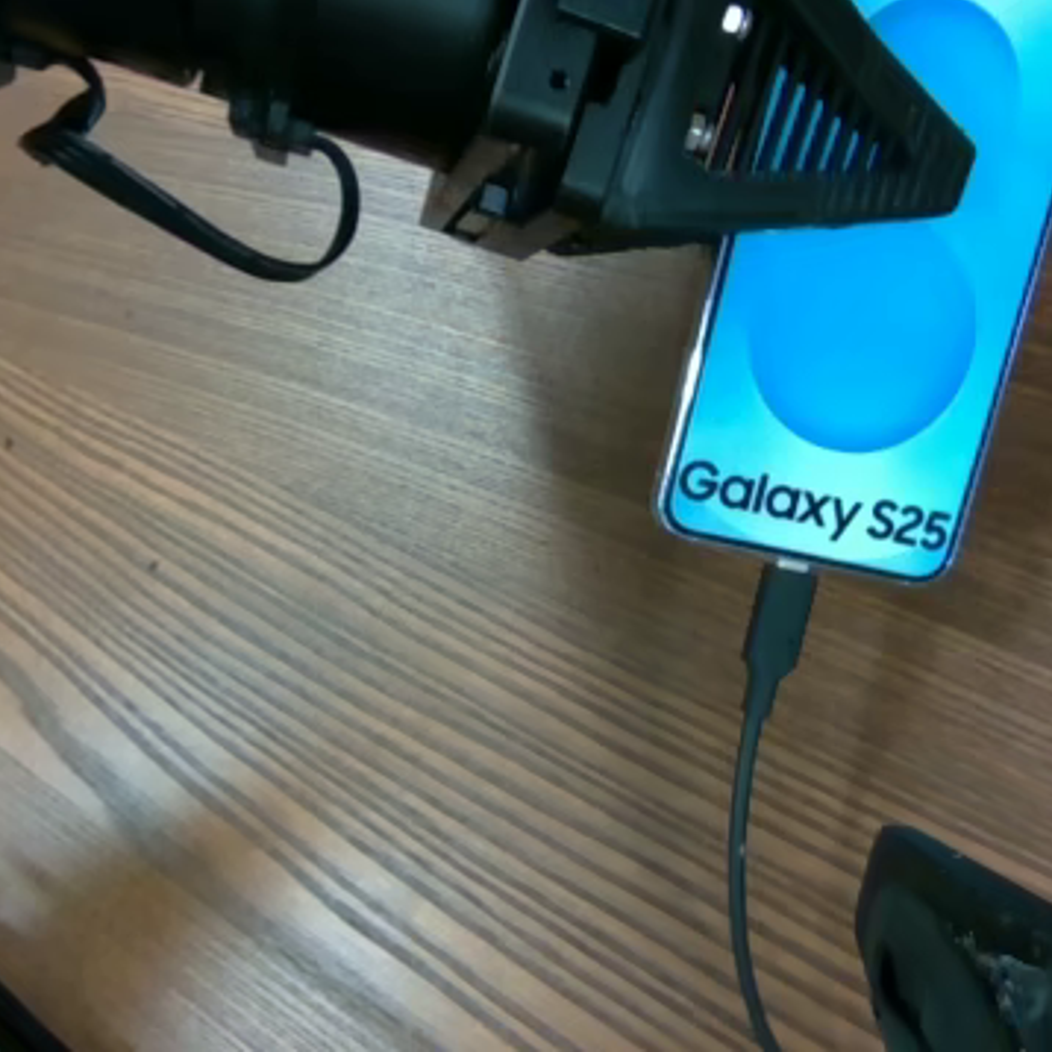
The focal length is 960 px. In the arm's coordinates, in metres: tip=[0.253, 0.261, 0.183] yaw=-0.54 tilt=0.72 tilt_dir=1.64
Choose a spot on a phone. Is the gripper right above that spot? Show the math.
Phone: pixel (859, 327)
Where the gripper would land: (715, 735)
Error right in the image ≈ 0.043 m
Error up in the image ≈ 0.091 m
Image right, in the arm's axes = (cos(yaw), sin(yaw)) = (cos(-0.54), sin(-0.54)) = (0.858, -0.514)
Image up, in the arm's axes = (-sin(yaw), cos(yaw)) = (0.514, 0.858)
Move = error right · image right + error up · image up = 0.043 · (0.858, -0.514) + 0.091 · (0.514, 0.858) = (0.084, 0.056) m
Target = tip + move = (0.253, 0.261) + (0.084, 0.056) = (0.337, 0.317) m
Length of the move = √(0.084² + 0.056²) = 0.101 m
Lined up (within 0.02 m)? 0.101 ≥ 0.02, so no
